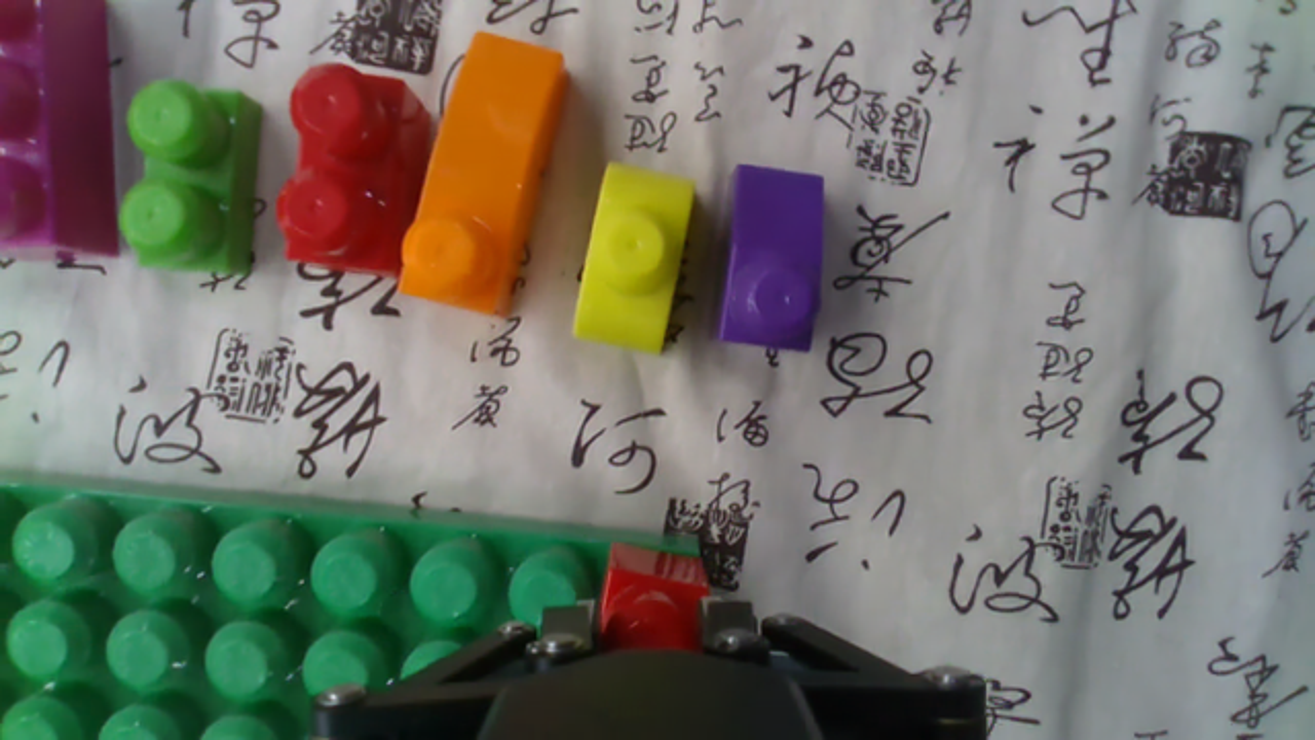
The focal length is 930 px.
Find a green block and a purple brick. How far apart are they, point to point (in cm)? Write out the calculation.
Green block: pixel (194, 126), depth ≈ 29.8 cm
Purple brick: pixel (773, 274), depth ≈ 28.7 cm
Gap across the image ≈ 19.0 cm
Depth gap = 29.8 − 28.7 = 1.1 cm
Total distance = √(gap across the image² + depth gap²) = √(19.0² + 1.1²) = 19.0 cm
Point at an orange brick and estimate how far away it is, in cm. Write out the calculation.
Position in the image: (463, 245)
Edges: (431, 159), (538, 188)
Apparent size = √((538 − 431)² + (188 − 159)²) = 111 px
Real size ≈ 3.6 cm
Distance = focal length × real size ÷ apparent size = 930 × 3.6 ÷ 111 = 30.2 cm
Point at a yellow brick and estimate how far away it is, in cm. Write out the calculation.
Position in the image: (646, 198)
Edges: (615, 343), (652, 170)
Apparent size = √((652 − 615)² + (343 − 170)²) = 177 px
Real size ≈ 5.9 cm
Distance = focal length × real size ÷ apparent size = 930 × 5.9 ÷ 177 = 31.0 cm
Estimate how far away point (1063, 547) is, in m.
0.341
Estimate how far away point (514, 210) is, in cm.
30.1
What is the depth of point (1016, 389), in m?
0.342
